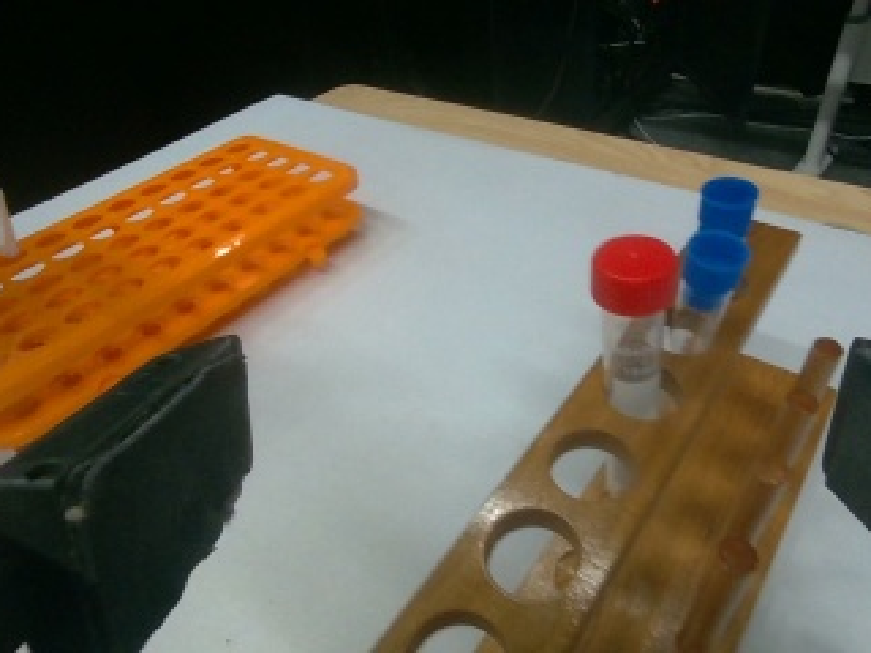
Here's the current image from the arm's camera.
the spot where the blue cap at (730, 194) is: what camera-relative move (left/right, up/down, forward/back) gets the red cap at (635, 259) there?
Right: 1.5 inches; up: 0.9 inches; forward: 1.2 inches
where is the blue cap at (730, 194) relative to the orange rack at (126, 278) in camera left/right, up/down, forward/back terms?
Right: 10.2 inches; up: 0.6 inches; back: 5.2 inches
Would the robot find the red cap at (635, 259) too wide for its fingers, which open to 1.6 inches? Reply YES or NO.
NO
